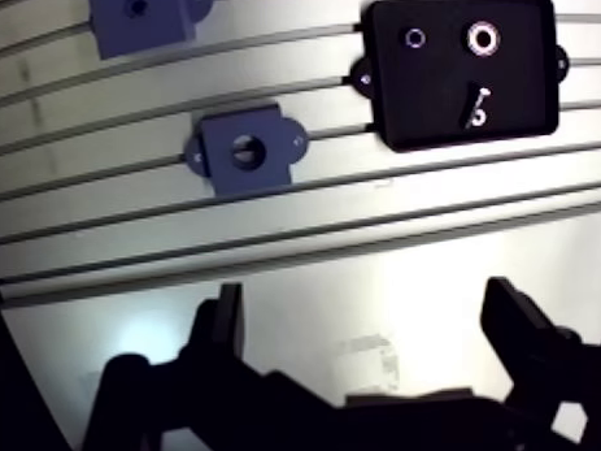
(1) Okay, how far behind the small bolt at column 478, row 113 does the spot at pixel column 469, row 320 sit?
Solution: 4.1 in
(2) How far away from the viewer does the black tray at column 432, row 95 sit?
Solution: 18.6 in
(3) I'm checking: the housing at column 242, row 148 further than 9 in from the camera?
Solution: yes
(4) What's the camera's distance to the bearing at column 484, row 39?
Solution: 17.7 in
(5) How far do you reckon the bearing at column 484, row 39 is from the black tray at column 432, row 95?
Solution: 3.2 in
(6) How far away from the viewer does the spot at pixel column 384, row 122 sit?
Solution: 18.3 in
(7) Let me check the distance from the small bolt at column 478, row 113 to the housing at column 242, row 148.
Solution: 9.5 in
(8) Could you tell me how far apart the spot at pixel column 469, row 320 and the spot at pixel column 539, row 125 really are?
Solution: 9.7 in
